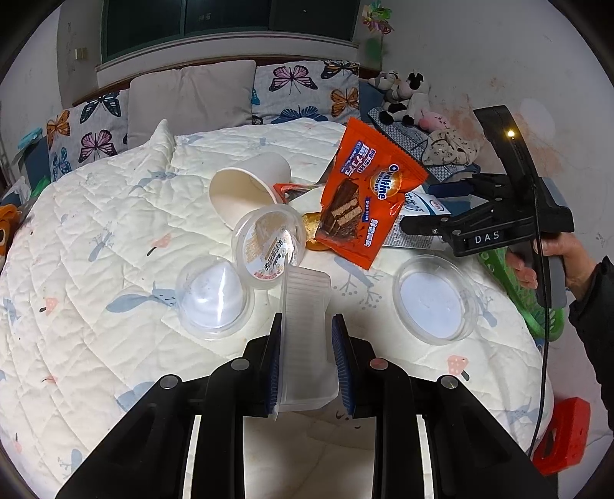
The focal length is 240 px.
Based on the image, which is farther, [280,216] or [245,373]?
[280,216]

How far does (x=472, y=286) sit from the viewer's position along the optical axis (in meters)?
0.224

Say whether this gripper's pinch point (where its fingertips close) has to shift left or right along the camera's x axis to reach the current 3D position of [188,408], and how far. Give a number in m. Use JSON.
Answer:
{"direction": "left", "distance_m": 0.041}

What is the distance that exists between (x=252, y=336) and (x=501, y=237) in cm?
20.5

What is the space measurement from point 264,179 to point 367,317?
0.145 m

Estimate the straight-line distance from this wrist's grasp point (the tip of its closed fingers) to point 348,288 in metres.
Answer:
0.085

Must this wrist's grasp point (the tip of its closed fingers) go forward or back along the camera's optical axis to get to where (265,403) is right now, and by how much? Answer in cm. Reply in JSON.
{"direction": "back", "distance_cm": 6.4}

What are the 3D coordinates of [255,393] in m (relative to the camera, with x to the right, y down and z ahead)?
(-0.017, 0.044, 0.068)

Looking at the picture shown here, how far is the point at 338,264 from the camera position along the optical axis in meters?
0.221

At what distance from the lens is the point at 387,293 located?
0.682ft

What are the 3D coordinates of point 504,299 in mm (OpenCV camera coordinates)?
(248, 48, 216)

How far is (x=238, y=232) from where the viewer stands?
0.529 feet

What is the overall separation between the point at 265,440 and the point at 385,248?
0.211 m

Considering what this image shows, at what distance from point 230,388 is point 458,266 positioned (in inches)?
10.76

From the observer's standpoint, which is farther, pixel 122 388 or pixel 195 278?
pixel 195 278

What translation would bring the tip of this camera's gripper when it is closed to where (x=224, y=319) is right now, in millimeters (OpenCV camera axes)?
(-64, 11, 44)

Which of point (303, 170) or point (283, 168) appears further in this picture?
point (303, 170)

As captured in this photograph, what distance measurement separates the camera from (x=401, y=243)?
0.765 feet

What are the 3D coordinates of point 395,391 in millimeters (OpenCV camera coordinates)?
(28, 41, 62)

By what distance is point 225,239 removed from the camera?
0.740 ft

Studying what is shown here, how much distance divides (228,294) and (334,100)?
1.100 meters

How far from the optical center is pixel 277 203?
0.581 ft

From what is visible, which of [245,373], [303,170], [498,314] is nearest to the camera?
[245,373]

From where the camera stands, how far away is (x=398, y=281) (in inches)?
8.56

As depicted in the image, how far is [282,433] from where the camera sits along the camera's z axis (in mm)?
127

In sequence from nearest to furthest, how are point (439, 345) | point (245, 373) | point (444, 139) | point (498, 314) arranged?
point (245, 373), point (439, 345), point (498, 314), point (444, 139)

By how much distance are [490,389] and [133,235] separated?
0.404m
